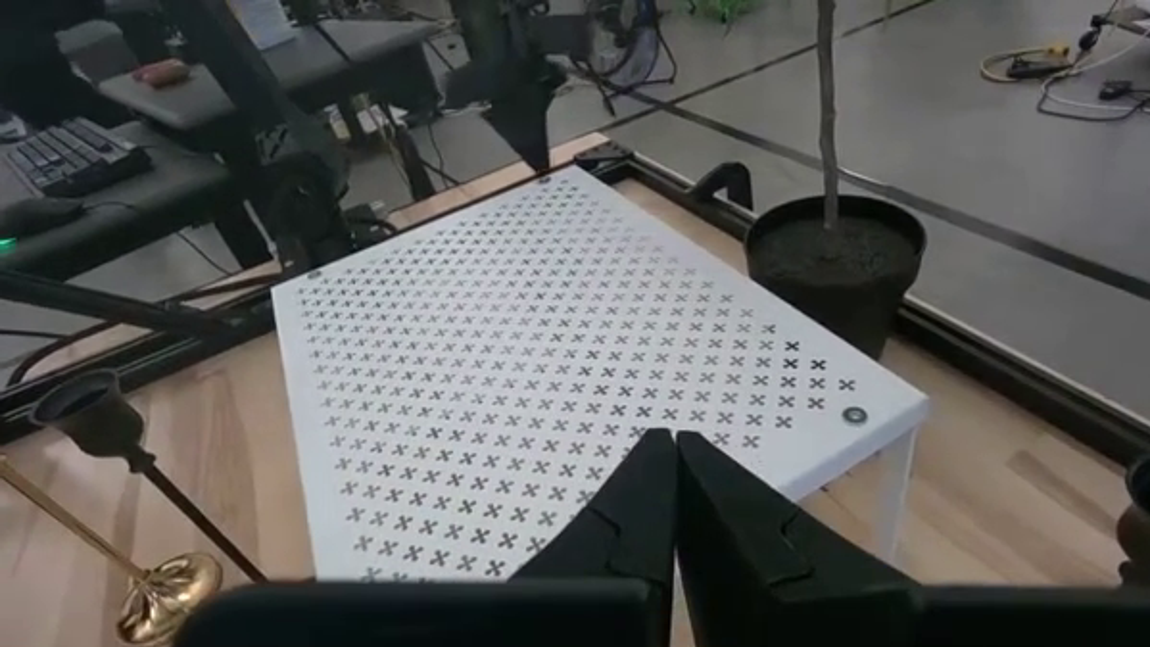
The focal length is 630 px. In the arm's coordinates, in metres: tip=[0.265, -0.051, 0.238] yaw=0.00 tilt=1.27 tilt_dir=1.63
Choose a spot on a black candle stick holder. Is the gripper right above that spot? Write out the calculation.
Black candle stick holder: pixel (83, 406)
Where the gripper would land: below the image
Gap right in the image ≈ -0.243 m
Gap up in the image ≈ 0.109 m
Image right, in the arm's axes = (cos(yaw), sin(yaw)) = (cos(0.00), sin(0.00)) = (1.000, 0.000)
Image up, in the arm's axes = (-sin(yaw), cos(yaw)) = (0.000, 1.000)
Move = gap right · image right + gap up · image up = -0.243 · (1.000, 0.000) + 0.109 · (0.000, 1.000) = (-0.243, 0.109) m
Goal = tip + move = (0.265, -0.051) + (-0.243, 0.109) = (0.022, 0.058) m
Length of the move = √((-0.243)² + 0.109²) = 0.266 m
Lined up (within 0.02 m)? 0.266 ≥ 0.02, so no
